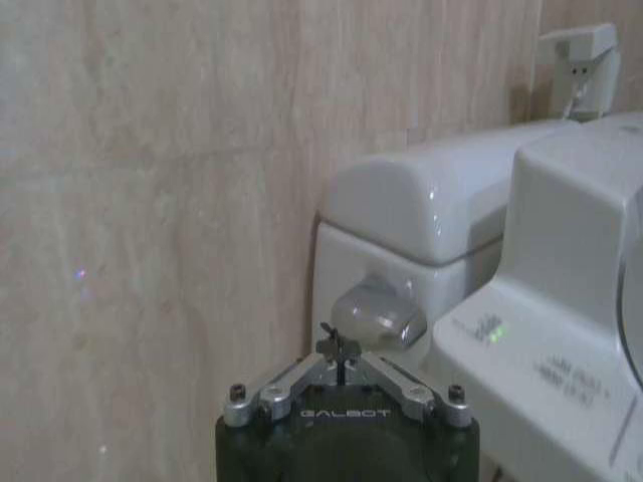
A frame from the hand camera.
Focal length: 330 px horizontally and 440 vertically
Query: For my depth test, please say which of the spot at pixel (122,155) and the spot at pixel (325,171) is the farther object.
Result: the spot at pixel (325,171)
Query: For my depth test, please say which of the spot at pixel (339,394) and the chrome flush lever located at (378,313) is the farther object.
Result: the chrome flush lever located at (378,313)
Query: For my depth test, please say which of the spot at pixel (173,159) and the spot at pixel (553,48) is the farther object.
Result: the spot at pixel (553,48)
